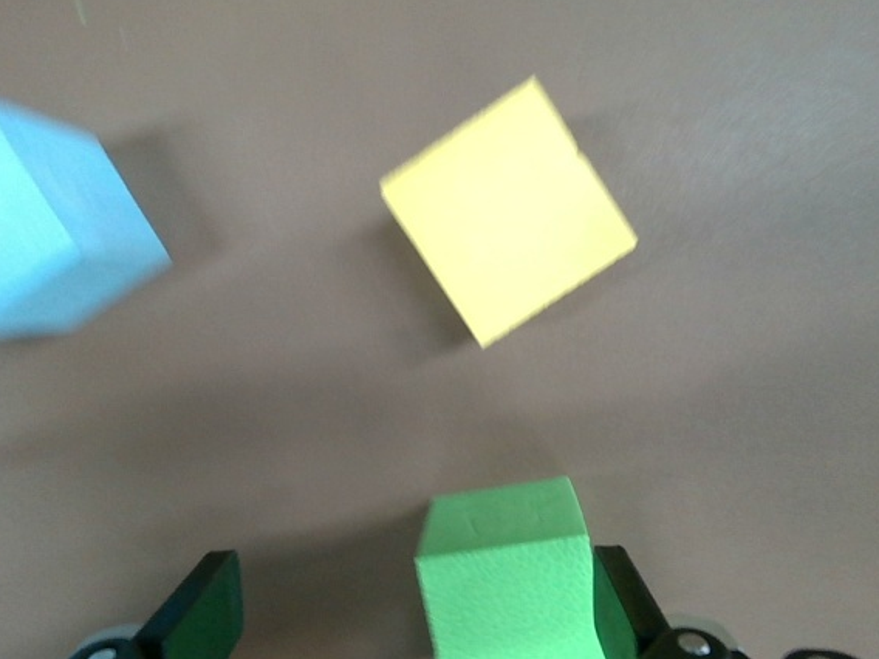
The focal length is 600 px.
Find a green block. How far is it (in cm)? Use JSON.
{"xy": [503, 562], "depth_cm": 20.0}
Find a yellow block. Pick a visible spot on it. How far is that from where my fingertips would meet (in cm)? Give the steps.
Where the fingertips would meet: pixel (417, 559), depth: about 16.4 cm
Yellow block: pixel (506, 211), depth: about 19.4 cm
Forward = object depth - fingertip depth = 19.4 - 16.4 = 3.0 cm
Right of the fingertips: about 2.7 cm
Down from the fingertips: about -10.2 cm
Total distance = sqrt(forward^2 + right^2 + down^2) = sqrt(3.0^2 + 2.7^2 + (-10.2)^2) = 11.0 cm
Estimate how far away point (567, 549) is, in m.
0.199
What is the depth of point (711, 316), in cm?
25.0
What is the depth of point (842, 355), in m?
0.248
